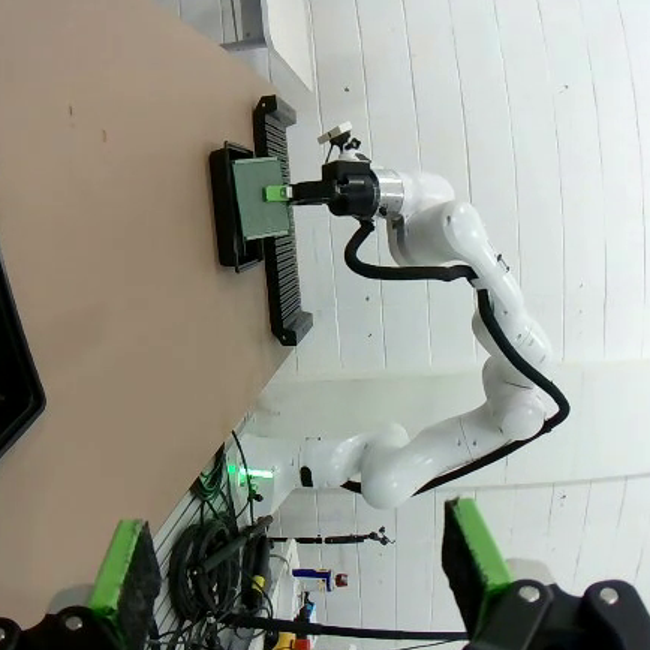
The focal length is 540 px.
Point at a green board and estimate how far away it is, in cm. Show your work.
Pixel: (264, 217)
Endpoints: (256, 159), (268, 235)
Size in pixels = √((268 - 256)² + (235 - 159)²) = 77 px
Real size ≈ 11.9 cm
Distance = focal length · real size / size in pixels = 540 · 11.9 / 77 = 83.5 cm
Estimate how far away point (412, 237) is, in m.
0.87
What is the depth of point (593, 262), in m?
1.97
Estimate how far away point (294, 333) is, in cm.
105.3
